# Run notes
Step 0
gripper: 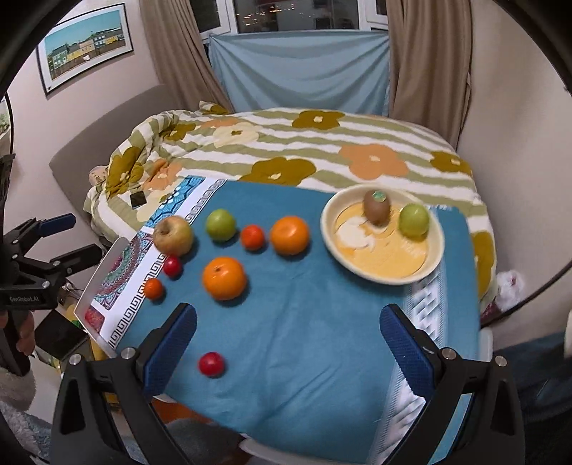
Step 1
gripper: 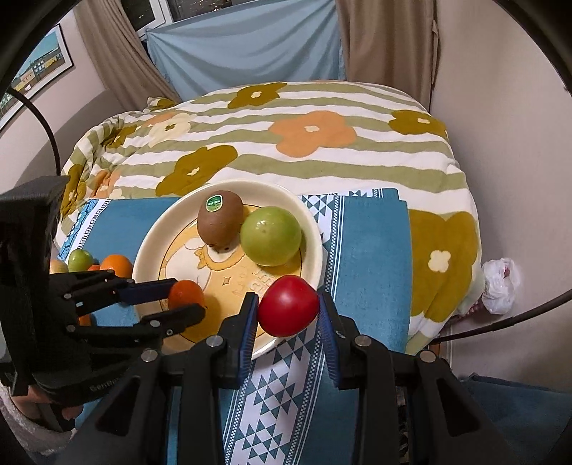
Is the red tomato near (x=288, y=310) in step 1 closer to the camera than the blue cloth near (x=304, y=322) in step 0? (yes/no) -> Yes.
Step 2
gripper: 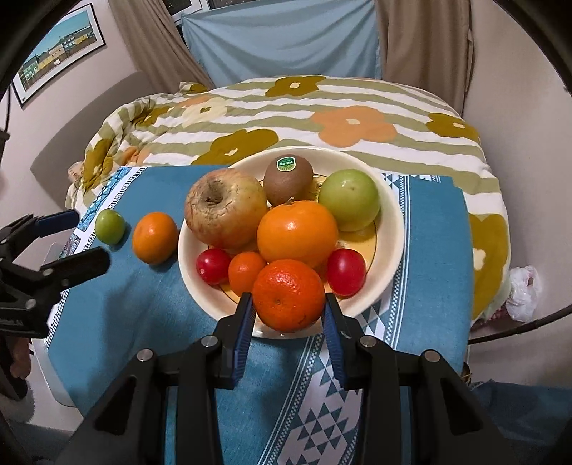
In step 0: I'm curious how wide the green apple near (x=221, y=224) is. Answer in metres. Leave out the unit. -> 0.053
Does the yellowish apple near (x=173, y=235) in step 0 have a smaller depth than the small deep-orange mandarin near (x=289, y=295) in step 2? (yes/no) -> No.
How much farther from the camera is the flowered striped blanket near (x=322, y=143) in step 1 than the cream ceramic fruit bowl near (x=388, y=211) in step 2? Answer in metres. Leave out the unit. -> 0.433
